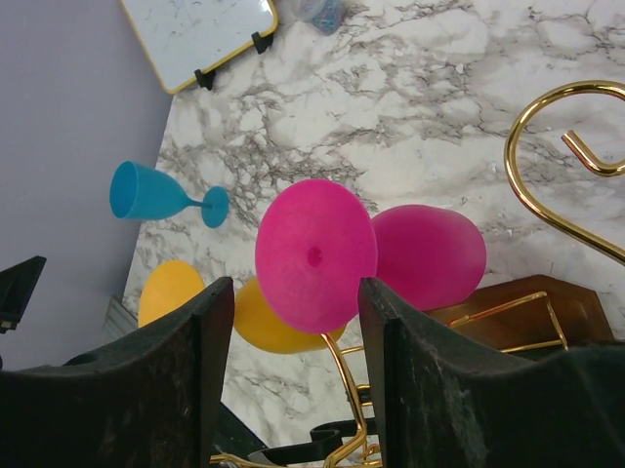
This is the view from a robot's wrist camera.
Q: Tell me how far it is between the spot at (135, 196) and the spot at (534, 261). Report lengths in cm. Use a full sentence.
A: The direct distance between the spot at (135, 196) and the spot at (534, 261) works out to 52.7 cm.
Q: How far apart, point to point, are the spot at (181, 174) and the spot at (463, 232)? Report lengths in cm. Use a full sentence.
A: The distance separating the spot at (181, 174) and the spot at (463, 232) is roughly 61.3 cm.
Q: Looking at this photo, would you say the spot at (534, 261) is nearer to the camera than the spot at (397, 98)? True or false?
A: True.
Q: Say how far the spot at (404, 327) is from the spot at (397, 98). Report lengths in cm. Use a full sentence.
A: Measured point to point, the spot at (404, 327) and the spot at (397, 98) are 43.4 cm apart.
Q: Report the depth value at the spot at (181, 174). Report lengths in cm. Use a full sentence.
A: The camera is separated from the spot at (181, 174) by 74.9 cm.
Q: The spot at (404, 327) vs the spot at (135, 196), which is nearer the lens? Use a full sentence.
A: The spot at (404, 327) and the spot at (135, 196) differ in depth, and the closer of them is the spot at (404, 327).
